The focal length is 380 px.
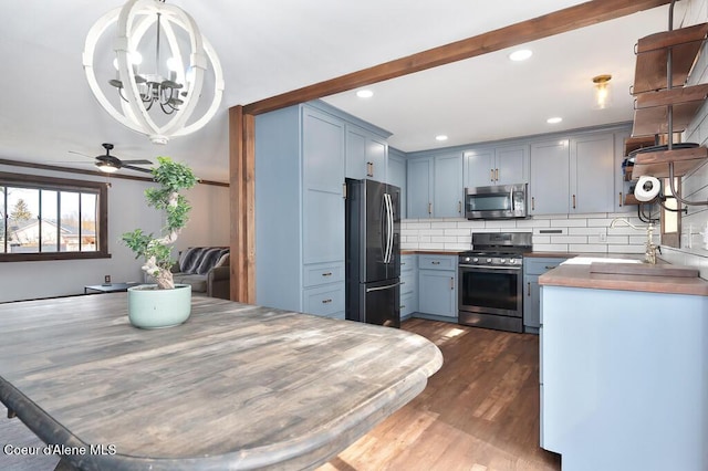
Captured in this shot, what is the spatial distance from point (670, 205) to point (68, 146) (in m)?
6.22

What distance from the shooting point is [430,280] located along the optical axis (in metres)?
4.64

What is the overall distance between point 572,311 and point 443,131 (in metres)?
2.76

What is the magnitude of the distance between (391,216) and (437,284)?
1.34 m

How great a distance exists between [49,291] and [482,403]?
6553mm

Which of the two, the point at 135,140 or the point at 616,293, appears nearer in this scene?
the point at 616,293

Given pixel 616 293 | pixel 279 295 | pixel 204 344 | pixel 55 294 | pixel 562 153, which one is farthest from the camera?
pixel 55 294

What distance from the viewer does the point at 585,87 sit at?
2896 mm

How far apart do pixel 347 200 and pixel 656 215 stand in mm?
2901

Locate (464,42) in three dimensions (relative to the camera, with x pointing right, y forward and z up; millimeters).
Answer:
(635, 2176, 1113)

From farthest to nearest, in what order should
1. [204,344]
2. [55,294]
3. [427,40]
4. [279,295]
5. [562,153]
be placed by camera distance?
[55,294] → [562,153] → [279,295] → [427,40] → [204,344]

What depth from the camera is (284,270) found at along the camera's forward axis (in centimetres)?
311

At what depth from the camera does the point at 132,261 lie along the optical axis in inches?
265

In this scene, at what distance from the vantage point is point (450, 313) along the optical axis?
14.7 ft

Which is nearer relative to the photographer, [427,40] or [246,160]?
[427,40]

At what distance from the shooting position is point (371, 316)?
3453 mm

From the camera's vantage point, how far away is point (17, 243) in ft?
18.4

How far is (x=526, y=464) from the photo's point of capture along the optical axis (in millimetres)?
1755

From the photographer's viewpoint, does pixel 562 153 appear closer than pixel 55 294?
Yes

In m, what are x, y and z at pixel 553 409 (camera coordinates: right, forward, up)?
(0.92, 1.74, -0.80)

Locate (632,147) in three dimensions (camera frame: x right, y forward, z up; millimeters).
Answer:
(2027, 2748, 641)

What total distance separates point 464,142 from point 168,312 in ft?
13.3

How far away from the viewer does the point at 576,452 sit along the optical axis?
65.9 inches
